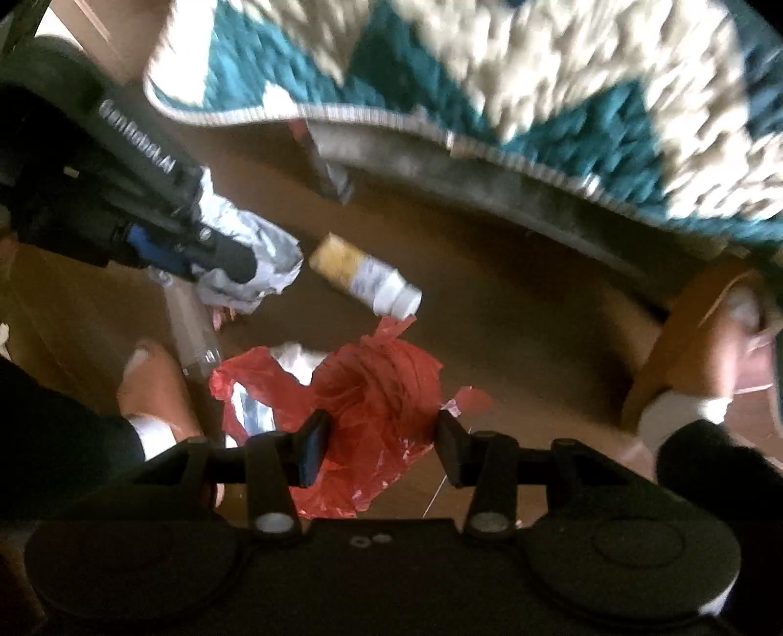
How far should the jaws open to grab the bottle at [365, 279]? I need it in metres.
0.051m.
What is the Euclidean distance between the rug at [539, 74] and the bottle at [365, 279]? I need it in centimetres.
28.5cm.
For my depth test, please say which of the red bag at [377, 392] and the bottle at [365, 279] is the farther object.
The bottle.
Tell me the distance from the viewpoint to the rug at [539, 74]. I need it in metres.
0.152m.
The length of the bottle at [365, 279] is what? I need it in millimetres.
140mm.
